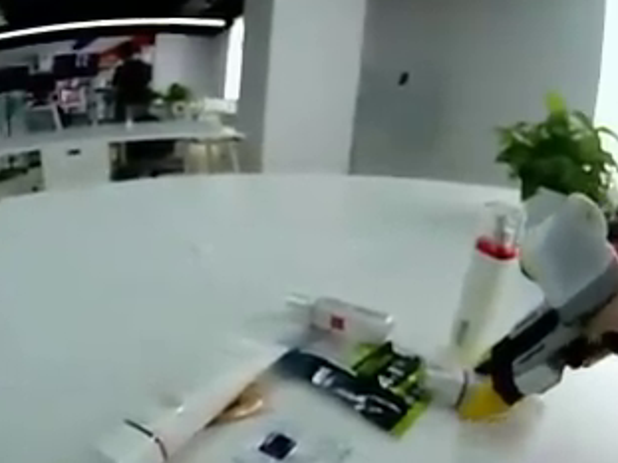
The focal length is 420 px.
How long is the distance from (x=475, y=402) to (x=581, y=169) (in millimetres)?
818

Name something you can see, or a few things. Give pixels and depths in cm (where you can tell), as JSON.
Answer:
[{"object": "small clear sachet", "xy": [291, 458]}, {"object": "white bench", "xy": [193, 305], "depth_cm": 46.8}, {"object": "white tube", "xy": [173, 418], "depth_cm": 25.8}]

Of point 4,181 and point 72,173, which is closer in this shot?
point 72,173

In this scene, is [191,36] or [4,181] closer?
[4,181]

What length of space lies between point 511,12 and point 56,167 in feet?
9.62

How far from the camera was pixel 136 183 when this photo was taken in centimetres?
104.7

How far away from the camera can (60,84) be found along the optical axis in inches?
160.98

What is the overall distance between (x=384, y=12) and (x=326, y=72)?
1.09 m

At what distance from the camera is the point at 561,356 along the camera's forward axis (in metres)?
0.26

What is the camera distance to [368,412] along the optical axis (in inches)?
12.58

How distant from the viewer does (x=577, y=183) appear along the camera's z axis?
2.801ft

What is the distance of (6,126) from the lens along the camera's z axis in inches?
153.73

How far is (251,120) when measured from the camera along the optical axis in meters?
2.95

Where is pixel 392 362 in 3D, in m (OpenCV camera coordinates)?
(0.084, 0.126, 0.393)

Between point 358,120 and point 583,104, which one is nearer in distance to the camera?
point 583,104

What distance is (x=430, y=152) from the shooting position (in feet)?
10.04

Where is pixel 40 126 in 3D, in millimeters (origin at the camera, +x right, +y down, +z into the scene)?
(-2139, -978, 2877)

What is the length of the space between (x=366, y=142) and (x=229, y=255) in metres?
3.20
